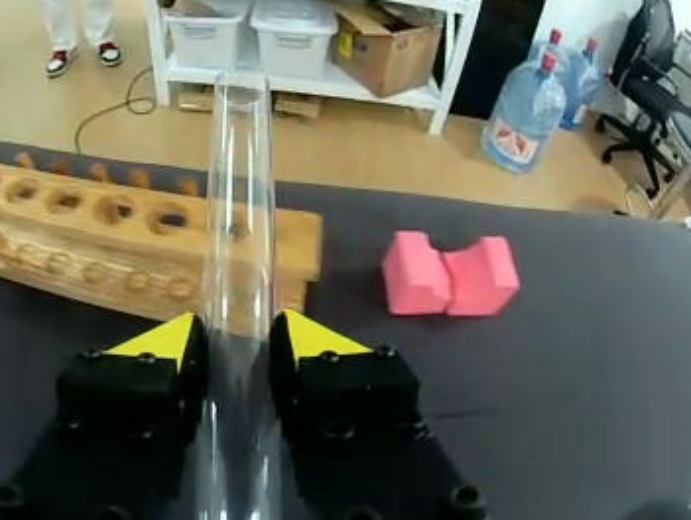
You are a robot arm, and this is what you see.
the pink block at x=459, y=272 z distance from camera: 28.8cm
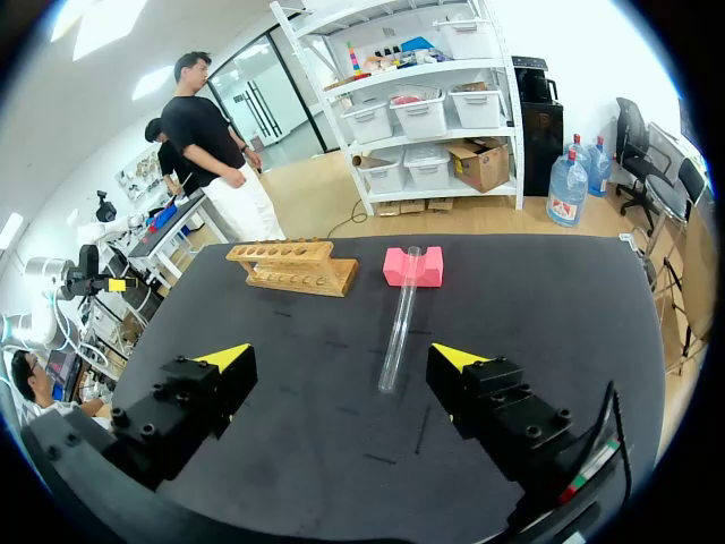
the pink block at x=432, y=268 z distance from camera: 29.6cm
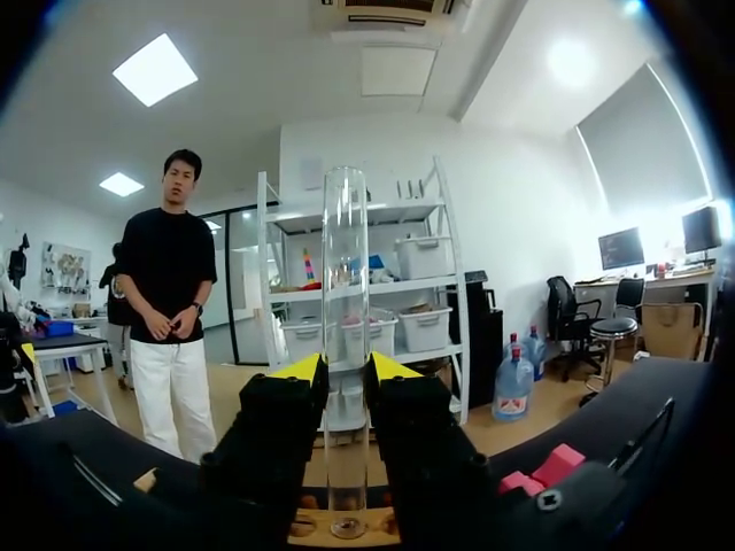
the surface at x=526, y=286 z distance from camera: 171.4cm
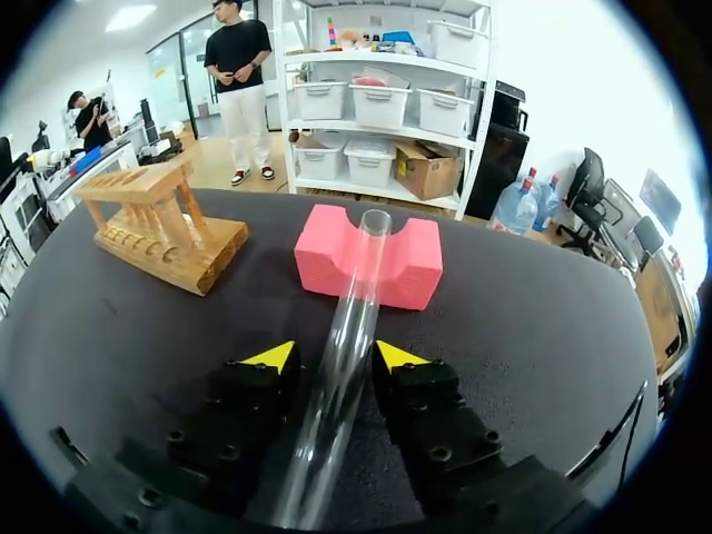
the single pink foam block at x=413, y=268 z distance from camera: 11.6cm
